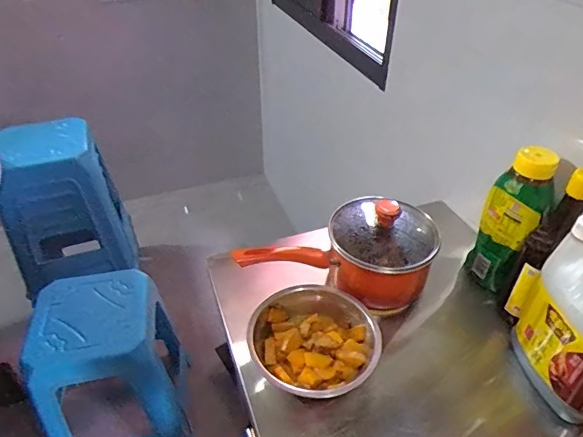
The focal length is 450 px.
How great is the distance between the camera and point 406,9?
97.5 cm

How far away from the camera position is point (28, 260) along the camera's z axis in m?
1.522

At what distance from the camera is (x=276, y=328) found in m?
0.636

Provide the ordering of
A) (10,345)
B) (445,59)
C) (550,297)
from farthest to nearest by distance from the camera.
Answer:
(10,345), (445,59), (550,297)

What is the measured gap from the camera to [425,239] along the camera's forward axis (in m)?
0.686

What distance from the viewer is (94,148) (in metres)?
1.496

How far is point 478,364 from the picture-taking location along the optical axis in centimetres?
78.3

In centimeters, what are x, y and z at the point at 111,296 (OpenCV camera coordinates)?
(-46.5, 20.2, 115.5)

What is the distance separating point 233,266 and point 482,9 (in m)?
1.660

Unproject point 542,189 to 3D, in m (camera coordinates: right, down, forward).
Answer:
(0.350, -0.041, 0.623)

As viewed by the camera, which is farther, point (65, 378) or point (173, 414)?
point (173, 414)

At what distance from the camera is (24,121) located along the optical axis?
4.634 feet

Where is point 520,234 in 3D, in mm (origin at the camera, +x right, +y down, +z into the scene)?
(335, 24, 652)

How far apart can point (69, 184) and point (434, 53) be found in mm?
1155

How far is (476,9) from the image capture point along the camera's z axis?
95.7cm

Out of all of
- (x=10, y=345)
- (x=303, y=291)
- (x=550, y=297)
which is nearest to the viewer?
(x=550, y=297)

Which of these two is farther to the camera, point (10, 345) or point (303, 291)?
point (10, 345)

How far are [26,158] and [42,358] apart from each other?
2.170 feet

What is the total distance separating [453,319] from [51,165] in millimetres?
1250

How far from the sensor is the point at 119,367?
107.8cm

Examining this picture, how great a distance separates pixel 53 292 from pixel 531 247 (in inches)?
43.60

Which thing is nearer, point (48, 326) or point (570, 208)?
point (570, 208)

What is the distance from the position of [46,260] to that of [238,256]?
3.888 feet
